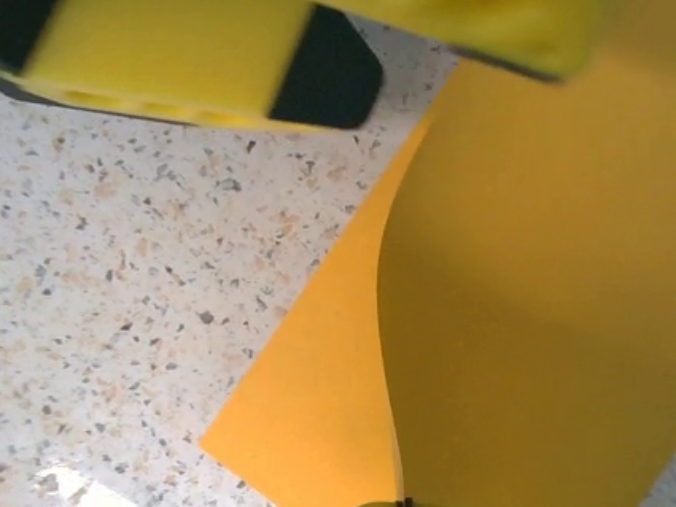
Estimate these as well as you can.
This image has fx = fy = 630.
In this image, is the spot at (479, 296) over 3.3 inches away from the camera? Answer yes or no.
yes
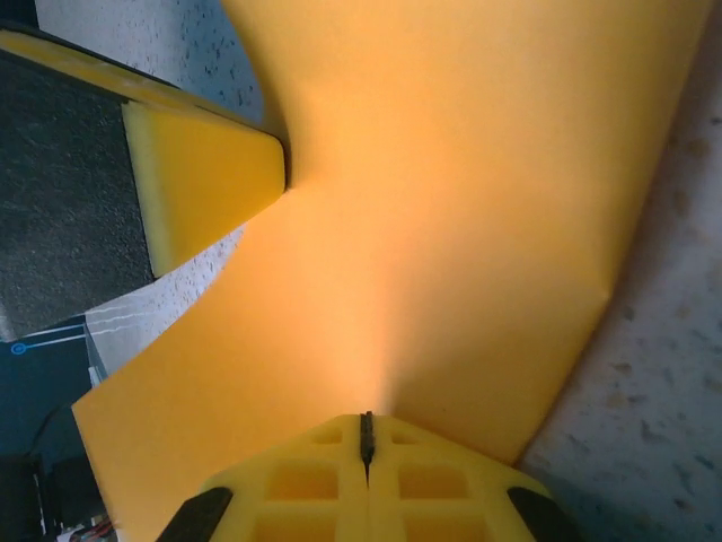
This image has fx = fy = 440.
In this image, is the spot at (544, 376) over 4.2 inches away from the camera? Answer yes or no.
no
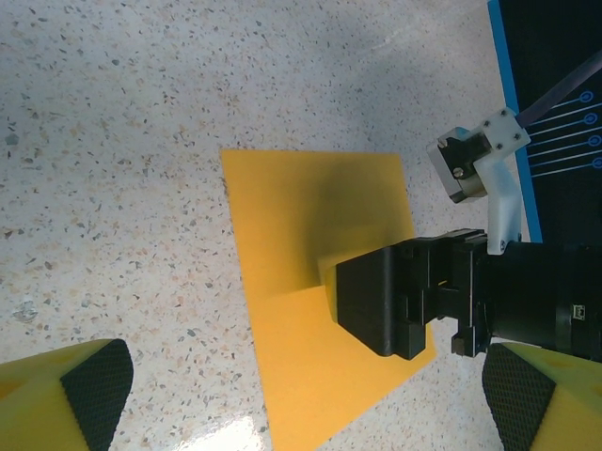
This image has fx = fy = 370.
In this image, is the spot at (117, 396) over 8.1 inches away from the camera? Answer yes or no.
no
